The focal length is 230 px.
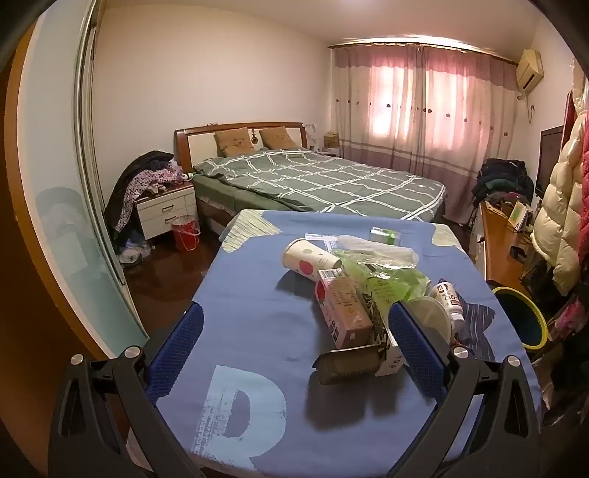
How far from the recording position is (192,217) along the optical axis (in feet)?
6.28

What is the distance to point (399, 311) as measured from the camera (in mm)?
92

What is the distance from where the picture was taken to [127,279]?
1471 millimetres

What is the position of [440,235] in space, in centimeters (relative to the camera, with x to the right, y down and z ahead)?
(41.7, -2.0, 53.9)

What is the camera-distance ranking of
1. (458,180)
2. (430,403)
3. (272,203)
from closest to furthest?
(430,403) → (272,203) → (458,180)

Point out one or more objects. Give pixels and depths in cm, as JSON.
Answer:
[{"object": "blue-cloth table", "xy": [258, 302], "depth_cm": 35.3}, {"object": "paper cup", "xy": [309, 259], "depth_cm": 37.0}, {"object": "white bottle", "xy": [449, 298], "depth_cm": 28.7}, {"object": "pink carton", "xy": [342, 309], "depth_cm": 27.6}, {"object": "green checked cover", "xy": [317, 180], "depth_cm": 175.0}, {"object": "red bucket", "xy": [186, 232], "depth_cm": 179.6}]

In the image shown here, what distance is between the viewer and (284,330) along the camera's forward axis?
304mm

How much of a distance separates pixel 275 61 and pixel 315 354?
131.58 inches

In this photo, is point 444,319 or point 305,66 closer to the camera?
point 444,319

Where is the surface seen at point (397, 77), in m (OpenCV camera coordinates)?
(1.520, -2.371, 2.360)

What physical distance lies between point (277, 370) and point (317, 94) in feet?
12.57

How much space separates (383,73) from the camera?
2.48 meters

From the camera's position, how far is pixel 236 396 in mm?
212

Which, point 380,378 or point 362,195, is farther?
point 362,195

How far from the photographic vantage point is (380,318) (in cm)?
24.0

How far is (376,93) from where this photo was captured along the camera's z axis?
2.69 meters

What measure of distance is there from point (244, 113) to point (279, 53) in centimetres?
113.4

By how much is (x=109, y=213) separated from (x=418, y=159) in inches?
145.23
